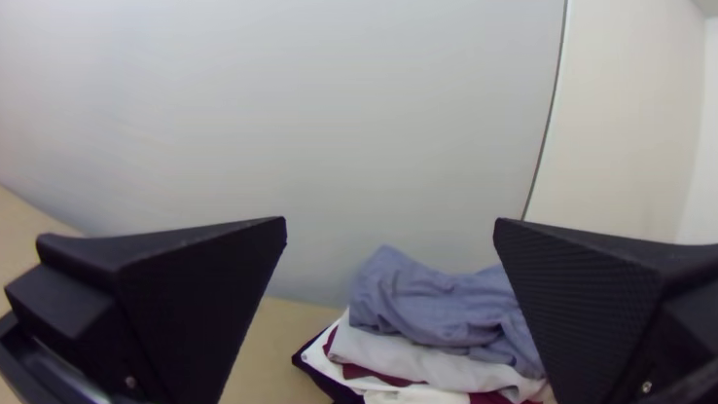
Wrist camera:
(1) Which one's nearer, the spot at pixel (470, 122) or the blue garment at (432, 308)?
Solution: The nearer to the camera, of the spot at pixel (470, 122) and the blue garment at (432, 308), is the blue garment at (432, 308).
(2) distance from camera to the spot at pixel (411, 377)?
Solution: The camera is separated from the spot at pixel (411, 377) by 0.331 meters.
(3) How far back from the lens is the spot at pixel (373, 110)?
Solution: In this image, the depth of the spot at pixel (373, 110) is roughly 0.640 meters.
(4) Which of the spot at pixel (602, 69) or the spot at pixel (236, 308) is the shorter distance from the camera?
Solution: Between the spot at pixel (602, 69) and the spot at pixel (236, 308), the lens is nearest to the spot at pixel (236, 308).
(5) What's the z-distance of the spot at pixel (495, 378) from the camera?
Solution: The depth of the spot at pixel (495, 378) is 0.296 meters.
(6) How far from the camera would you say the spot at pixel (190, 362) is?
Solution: The spot at pixel (190, 362) has a depth from the camera of 0.063 meters.
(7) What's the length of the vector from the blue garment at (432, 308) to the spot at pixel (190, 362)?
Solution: The 3D distance between the blue garment at (432, 308) and the spot at pixel (190, 362) comes to 0.362 meters.
